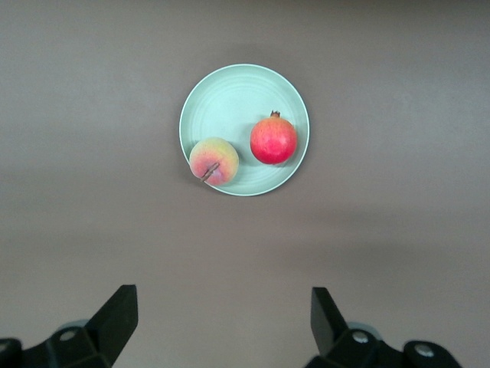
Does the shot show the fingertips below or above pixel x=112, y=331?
Above.

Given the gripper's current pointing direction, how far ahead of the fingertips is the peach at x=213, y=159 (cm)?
31.8 centimetres.

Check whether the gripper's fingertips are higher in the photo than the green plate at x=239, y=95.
No.

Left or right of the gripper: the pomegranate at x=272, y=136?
Right.

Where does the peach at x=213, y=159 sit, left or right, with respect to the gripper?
Left.

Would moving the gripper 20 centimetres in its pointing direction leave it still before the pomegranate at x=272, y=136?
Yes.

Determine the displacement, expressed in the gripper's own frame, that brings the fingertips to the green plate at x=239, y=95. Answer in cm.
Right by 0.1 centimetres, up by 17.5 centimetres, forward by 38.4 centimetres.

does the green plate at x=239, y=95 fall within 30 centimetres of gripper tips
No.

